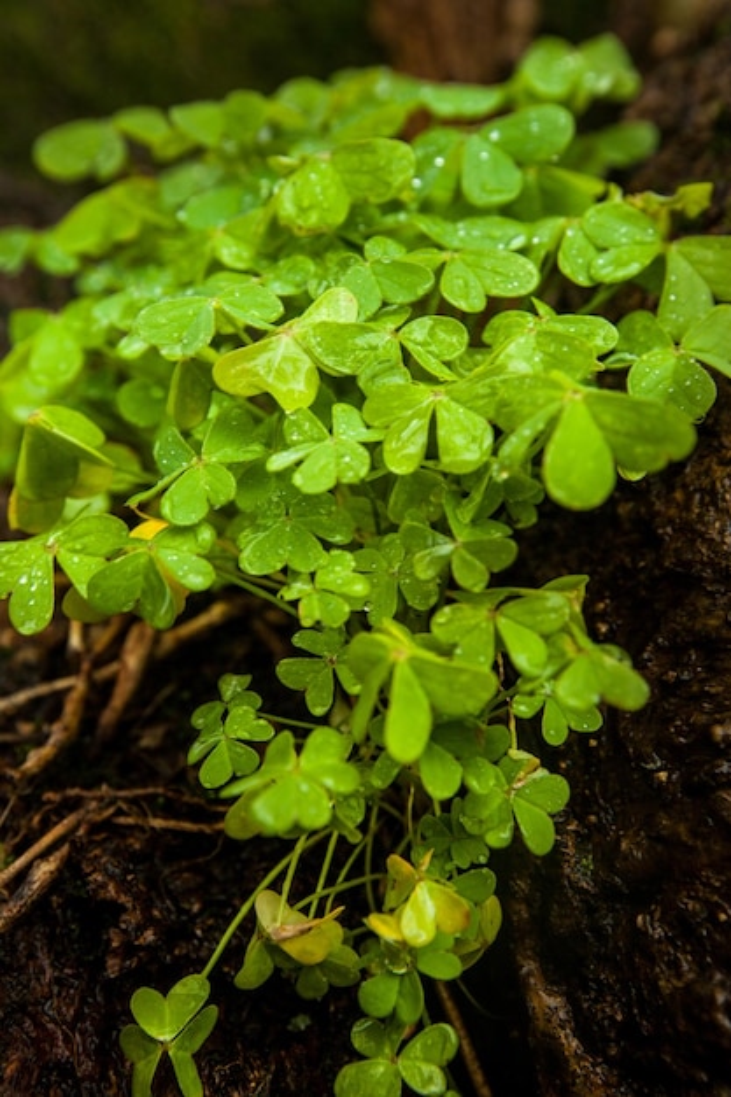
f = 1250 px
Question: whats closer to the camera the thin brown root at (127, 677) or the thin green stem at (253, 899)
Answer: the thin green stem

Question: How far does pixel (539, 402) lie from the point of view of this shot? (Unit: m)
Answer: roughly 0.174 metres

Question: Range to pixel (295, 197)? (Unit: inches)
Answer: roughly 8.5 inches

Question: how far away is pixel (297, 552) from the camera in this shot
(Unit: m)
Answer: roughly 0.186 metres

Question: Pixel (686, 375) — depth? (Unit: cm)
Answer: roughly 19.2 centimetres

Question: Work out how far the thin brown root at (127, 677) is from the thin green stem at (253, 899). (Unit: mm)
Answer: roughly 57 millimetres

